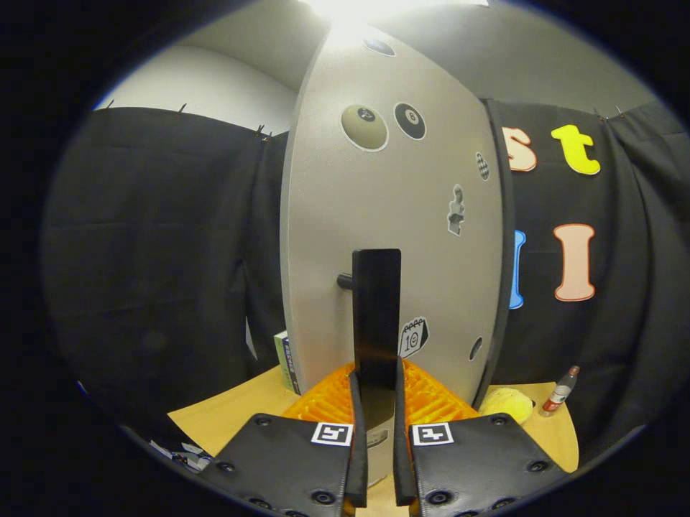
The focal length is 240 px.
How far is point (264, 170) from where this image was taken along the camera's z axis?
2.972ft

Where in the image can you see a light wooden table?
[235,420]

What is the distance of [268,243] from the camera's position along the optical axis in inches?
34.00

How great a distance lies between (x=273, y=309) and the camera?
2.842 ft

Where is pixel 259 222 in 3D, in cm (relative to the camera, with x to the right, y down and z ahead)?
(-34.7, -16.6, 89.2)

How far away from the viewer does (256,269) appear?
89.4 cm

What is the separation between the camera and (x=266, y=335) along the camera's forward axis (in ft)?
2.89

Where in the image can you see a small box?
[286, 359]

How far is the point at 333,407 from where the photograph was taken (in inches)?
3.54

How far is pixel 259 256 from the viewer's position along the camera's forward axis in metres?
0.89

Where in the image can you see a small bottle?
(558, 391)

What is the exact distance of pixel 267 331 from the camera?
877mm
